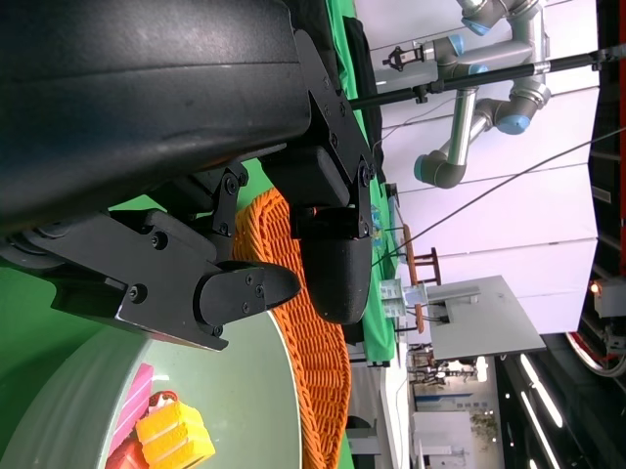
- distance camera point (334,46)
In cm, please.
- Its depth is about 85cm.
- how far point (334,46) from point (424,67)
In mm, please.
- 761mm or so.
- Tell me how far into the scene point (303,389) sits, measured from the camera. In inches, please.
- Around 13in.
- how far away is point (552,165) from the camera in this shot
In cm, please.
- Approximately 182cm.
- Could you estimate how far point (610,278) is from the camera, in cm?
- Looks like 370cm.
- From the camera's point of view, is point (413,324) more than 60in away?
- no
